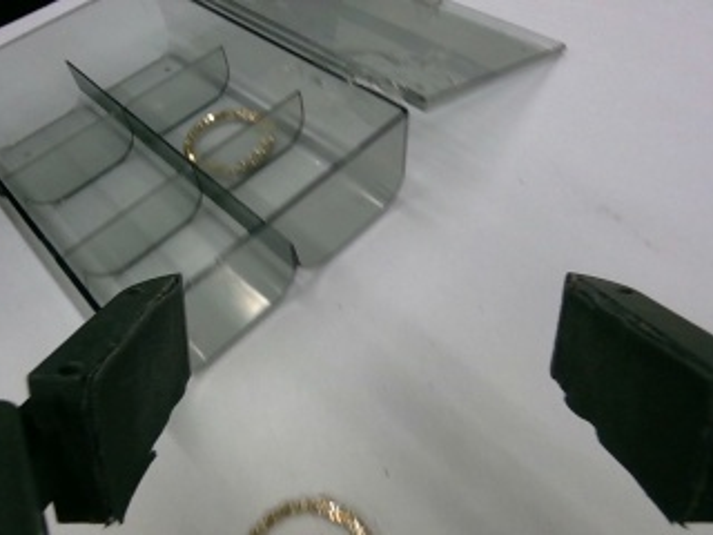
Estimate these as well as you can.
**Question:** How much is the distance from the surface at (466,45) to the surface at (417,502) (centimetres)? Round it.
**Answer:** Roughly 23 cm.

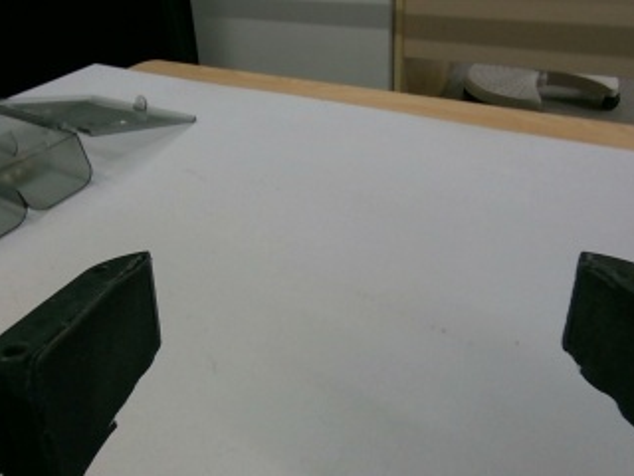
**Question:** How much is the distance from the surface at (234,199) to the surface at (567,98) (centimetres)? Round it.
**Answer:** Roughly 181 cm.

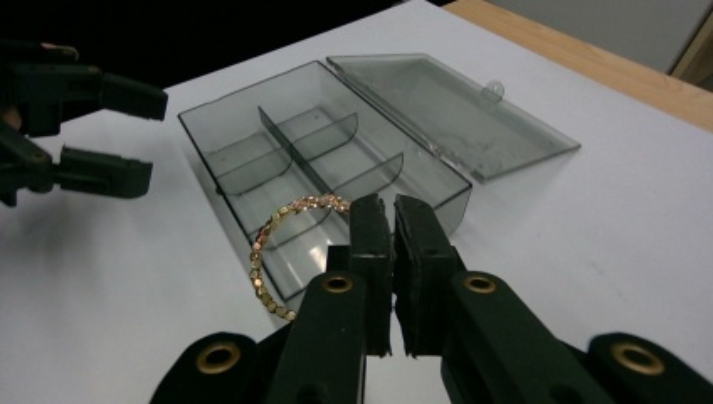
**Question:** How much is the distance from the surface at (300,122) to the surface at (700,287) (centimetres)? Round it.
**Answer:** Roughly 30 cm.

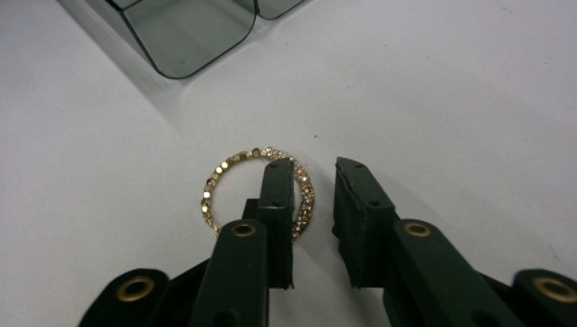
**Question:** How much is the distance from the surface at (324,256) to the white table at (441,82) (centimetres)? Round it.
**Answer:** Roughly 10 cm.

